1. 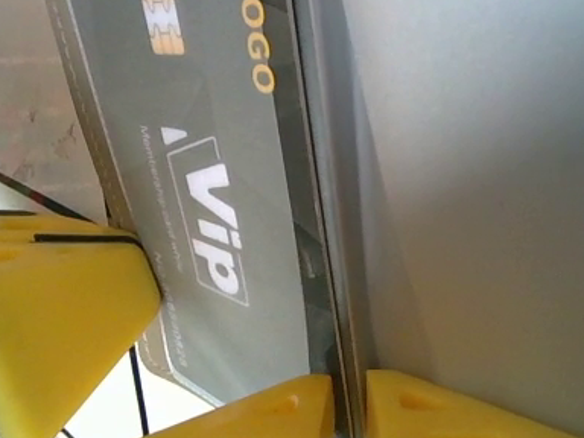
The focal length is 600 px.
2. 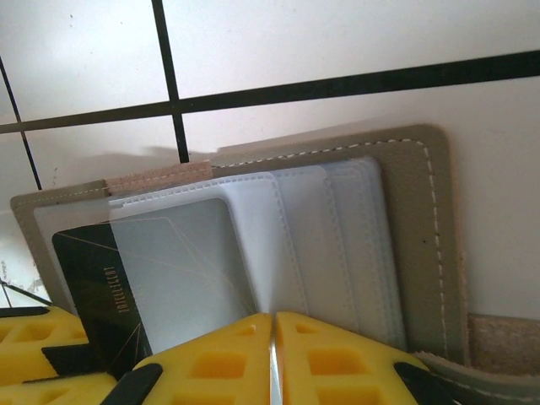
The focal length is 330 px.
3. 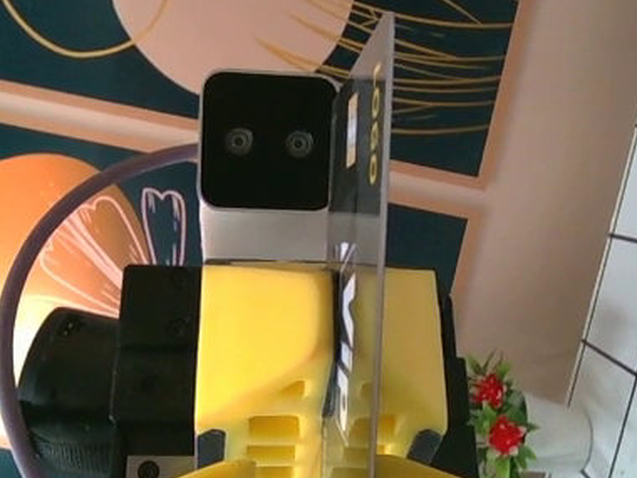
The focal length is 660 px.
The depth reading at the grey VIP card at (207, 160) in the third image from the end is 9.6 cm.
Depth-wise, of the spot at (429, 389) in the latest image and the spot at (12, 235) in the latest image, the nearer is the spot at (429, 389) in the latest image.
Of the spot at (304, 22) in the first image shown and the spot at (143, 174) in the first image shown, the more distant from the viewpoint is the spot at (143, 174) in the first image shown.
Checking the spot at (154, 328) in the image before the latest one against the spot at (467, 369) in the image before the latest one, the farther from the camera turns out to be the spot at (154, 328) in the image before the latest one.
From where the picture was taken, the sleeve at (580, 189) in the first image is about 5.8 cm away.
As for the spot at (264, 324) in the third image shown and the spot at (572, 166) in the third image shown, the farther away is the spot at (572, 166) in the third image shown.
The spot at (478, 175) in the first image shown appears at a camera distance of 6.6 cm.
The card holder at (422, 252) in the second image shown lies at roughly 6.7 cm from the camera.
